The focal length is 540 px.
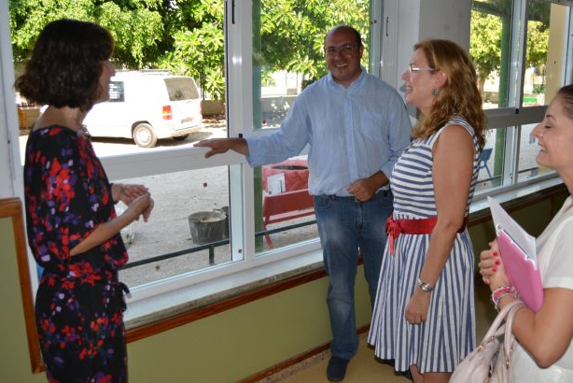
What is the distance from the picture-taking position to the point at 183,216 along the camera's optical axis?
7.54 feet

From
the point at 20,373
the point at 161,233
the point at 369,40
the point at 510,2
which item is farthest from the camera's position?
the point at 510,2

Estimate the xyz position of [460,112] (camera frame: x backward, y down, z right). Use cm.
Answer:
(-158, -23, 51)

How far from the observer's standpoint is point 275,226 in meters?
2.69

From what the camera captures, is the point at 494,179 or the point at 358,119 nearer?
the point at 358,119

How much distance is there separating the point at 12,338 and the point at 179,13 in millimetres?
1309

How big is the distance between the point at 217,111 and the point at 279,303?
2.99ft

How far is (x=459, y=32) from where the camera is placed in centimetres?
314

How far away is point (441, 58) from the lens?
1603 mm

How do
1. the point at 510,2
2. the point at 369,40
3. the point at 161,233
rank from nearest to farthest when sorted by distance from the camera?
the point at 161,233
the point at 369,40
the point at 510,2

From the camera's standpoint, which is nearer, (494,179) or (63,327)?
(63,327)

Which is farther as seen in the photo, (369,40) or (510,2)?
(510,2)

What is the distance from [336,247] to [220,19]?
109 cm

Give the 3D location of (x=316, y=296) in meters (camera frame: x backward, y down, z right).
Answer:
(-2.66, 0.52, 0.15)

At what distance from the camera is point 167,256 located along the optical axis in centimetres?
229

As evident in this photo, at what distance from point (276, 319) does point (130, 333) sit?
75 cm

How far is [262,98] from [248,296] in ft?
2.92

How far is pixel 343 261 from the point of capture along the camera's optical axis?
2.43 metres

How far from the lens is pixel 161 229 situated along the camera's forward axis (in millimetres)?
2255

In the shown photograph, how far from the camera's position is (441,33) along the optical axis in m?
3.02

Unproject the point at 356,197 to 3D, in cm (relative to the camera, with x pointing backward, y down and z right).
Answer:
(-226, 3, 29)

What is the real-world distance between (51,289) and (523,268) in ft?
3.52

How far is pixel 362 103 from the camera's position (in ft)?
7.69
